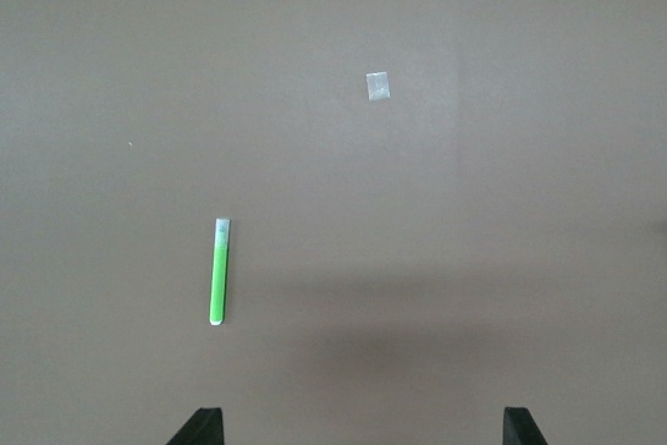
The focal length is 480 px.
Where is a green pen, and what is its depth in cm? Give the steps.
Pixel: (224, 224)
Endpoints: (216, 324), (222, 218)
Size in pixels = √((222 - 216)² + (324 - 218)²) = 106 px
Actual size ≈ 13.3 cm
Depth = focal length · actual size / size in pixels = 480 · 13.3 / 106 = 60.2 cm
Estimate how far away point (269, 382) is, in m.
0.60
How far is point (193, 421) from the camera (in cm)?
13.6
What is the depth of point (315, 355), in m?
0.59
